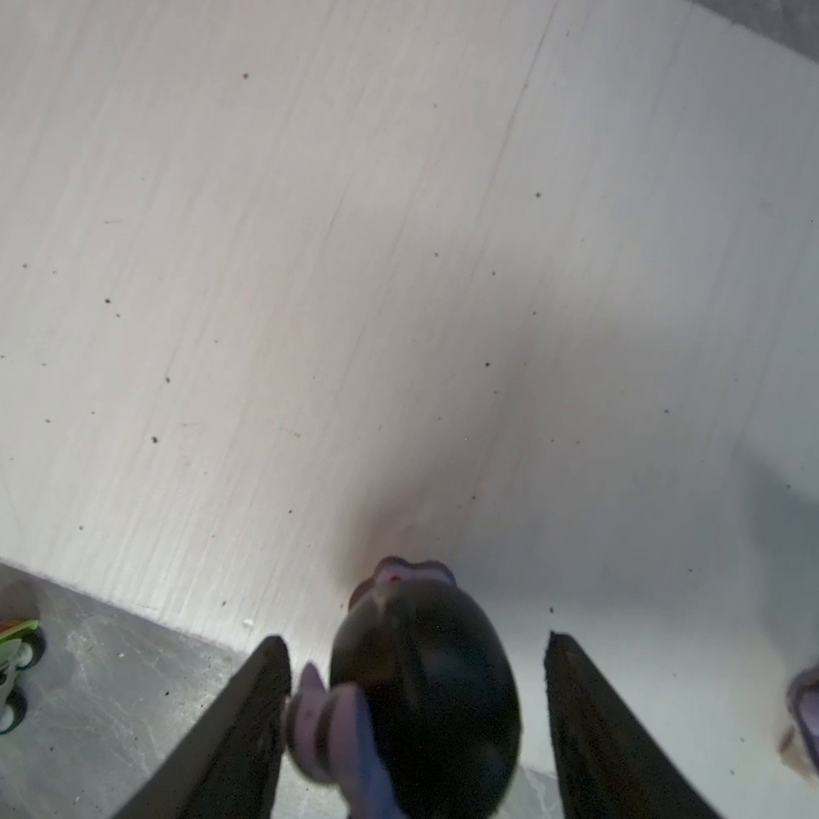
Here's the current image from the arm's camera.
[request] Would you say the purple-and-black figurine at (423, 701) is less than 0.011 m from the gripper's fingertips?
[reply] No
